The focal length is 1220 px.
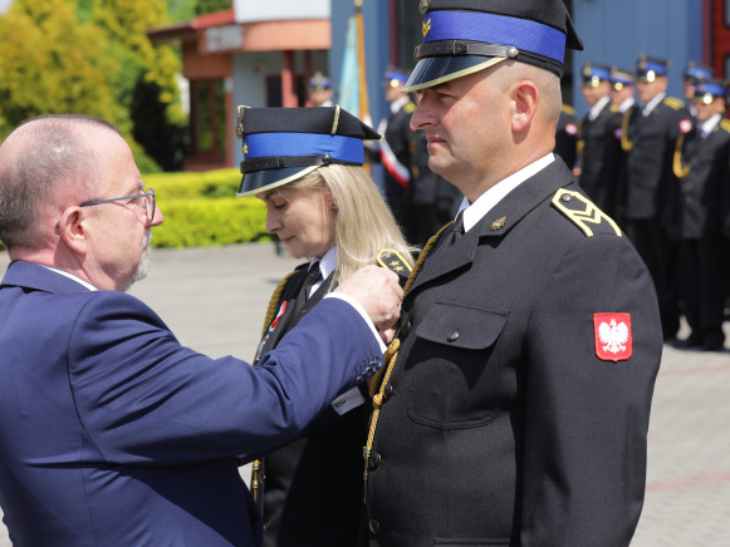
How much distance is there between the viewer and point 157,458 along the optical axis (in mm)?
2198

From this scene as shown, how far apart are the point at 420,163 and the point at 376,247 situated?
11.0 meters

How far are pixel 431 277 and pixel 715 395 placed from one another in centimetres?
697

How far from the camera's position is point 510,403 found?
7.30ft

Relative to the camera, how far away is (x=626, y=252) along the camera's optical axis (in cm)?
223

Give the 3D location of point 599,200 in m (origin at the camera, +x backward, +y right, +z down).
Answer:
(-12.20, 2.36, -0.74)

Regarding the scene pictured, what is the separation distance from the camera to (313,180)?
11.1 feet

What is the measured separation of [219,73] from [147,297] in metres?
19.6

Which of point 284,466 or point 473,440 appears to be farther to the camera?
point 284,466

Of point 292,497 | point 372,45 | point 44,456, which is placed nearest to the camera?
point 44,456

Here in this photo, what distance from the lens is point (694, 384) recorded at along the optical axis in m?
9.29

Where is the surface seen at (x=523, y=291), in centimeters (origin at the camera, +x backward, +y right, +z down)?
(-222, 29, 3)

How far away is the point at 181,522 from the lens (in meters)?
2.27

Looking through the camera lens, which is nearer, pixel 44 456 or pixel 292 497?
pixel 44 456

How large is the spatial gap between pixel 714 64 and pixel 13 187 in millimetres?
12311

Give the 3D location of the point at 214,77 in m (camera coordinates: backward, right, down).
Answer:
(-34.05, -4.21, -5.49)

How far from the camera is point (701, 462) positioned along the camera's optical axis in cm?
710

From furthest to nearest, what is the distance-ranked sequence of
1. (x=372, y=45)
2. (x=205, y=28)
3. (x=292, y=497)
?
(x=205, y=28) > (x=372, y=45) > (x=292, y=497)

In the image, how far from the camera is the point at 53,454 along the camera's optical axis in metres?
2.17

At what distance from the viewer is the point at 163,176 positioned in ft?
83.3

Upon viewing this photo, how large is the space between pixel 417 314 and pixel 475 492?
0.38m

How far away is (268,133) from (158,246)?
1647 cm

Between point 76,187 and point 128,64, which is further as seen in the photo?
point 128,64
